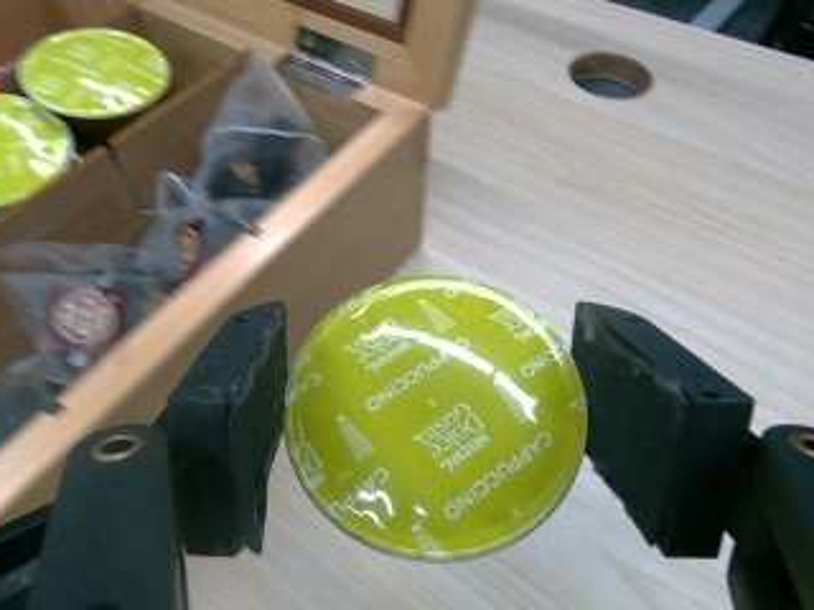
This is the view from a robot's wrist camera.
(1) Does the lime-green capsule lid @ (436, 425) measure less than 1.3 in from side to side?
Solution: no
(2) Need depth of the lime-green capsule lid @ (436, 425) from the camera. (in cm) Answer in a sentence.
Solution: From the viewpoint of this photo, the lime-green capsule lid @ (436, 425) is 8.2 cm away.
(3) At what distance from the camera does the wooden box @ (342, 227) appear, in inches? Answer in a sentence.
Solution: Measured from the camera, the wooden box @ (342, 227) is 7.4 in away.
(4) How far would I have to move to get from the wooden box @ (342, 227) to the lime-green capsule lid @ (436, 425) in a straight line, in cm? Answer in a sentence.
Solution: The lime-green capsule lid @ (436, 425) lies at a distance from the wooden box @ (342, 227) of about 11.6 cm.
